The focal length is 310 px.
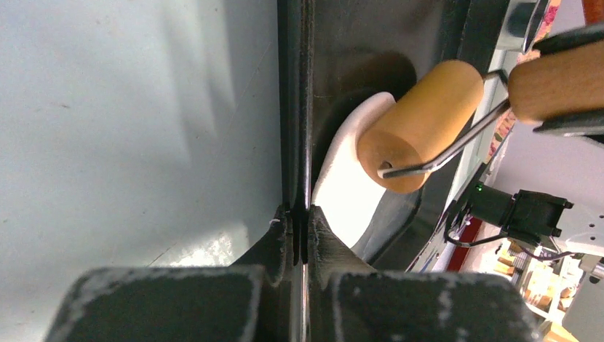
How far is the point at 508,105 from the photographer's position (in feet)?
0.469

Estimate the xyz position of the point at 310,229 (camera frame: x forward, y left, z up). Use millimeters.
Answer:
(109, -3, -20)

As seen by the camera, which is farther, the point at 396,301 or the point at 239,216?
the point at 239,216

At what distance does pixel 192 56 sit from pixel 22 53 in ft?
0.127

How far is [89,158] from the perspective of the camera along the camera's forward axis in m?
0.082

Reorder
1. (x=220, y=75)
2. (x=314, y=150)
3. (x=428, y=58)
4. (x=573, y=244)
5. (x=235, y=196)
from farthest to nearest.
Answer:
(x=573, y=244) > (x=428, y=58) > (x=314, y=150) > (x=235, y=196) > (x=220, y=75)

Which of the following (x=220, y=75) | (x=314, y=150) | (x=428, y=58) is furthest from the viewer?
(x=428, y=58)

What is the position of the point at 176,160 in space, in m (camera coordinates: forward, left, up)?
(0.101, 0.040, 0.003)

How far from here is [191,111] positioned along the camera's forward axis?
9.9 cm

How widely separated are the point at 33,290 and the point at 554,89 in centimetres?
19.2

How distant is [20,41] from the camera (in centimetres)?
6.4

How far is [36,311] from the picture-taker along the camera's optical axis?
85 millimetres

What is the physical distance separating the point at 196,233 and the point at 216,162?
0.028 m

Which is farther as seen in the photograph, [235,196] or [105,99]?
[235,196]

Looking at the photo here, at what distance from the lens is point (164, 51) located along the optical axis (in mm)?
86

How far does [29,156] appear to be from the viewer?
7.2 cm

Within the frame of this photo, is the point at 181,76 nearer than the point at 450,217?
Yes

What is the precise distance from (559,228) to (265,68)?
1.782ft

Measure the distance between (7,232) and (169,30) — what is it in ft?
0.207

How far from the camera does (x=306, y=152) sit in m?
0.117

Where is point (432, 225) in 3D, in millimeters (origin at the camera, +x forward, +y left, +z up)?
(330, -139, -58)

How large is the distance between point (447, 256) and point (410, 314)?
0.720 metres

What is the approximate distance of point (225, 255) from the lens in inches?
5.32
